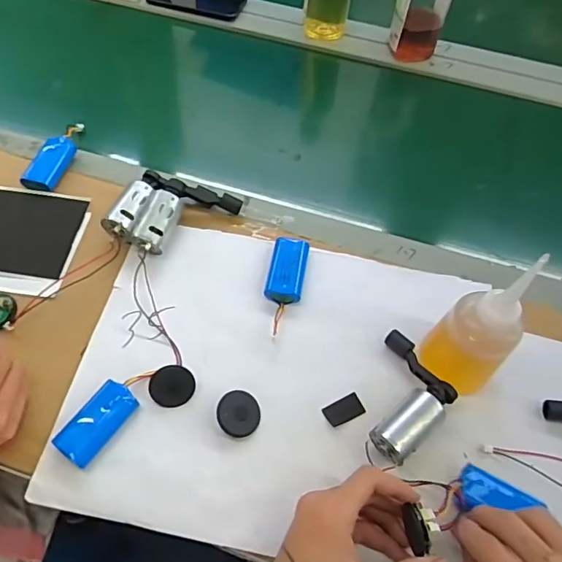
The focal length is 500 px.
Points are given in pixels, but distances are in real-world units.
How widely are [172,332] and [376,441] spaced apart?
20.8cm

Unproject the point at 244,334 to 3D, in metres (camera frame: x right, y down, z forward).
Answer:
(-0.035, 0.051, 0.471)

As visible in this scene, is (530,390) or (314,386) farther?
(530,390)

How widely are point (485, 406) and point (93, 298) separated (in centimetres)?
37.2

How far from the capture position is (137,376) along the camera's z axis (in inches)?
17.45

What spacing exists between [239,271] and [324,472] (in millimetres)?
209

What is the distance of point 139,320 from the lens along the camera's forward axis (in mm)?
473

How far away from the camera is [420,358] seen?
45.5cm

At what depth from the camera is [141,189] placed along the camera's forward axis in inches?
20.43

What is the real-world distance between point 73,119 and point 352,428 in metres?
0.96

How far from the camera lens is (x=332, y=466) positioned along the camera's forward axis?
1.341 ft

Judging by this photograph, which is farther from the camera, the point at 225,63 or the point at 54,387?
the point at 225,63

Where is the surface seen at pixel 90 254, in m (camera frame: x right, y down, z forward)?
(-0.193, -0.027, 0.506)

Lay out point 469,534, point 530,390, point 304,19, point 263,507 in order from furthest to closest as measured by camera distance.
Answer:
point 304,19
point 530,390
point 263,507
point 469,534

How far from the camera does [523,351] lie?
51.1cm

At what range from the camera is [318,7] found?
67.0cm

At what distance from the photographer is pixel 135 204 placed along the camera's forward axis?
1.673 ft

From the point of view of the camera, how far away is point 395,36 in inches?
27.36

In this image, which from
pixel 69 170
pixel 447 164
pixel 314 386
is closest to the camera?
pixel 314 386

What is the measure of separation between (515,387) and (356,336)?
0.20 meters

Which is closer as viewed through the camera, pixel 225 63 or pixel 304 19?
pixel 304 19

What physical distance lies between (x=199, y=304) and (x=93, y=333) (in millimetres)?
102

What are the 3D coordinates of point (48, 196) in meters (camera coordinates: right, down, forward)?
(-0.257, -0.093, 0.550)
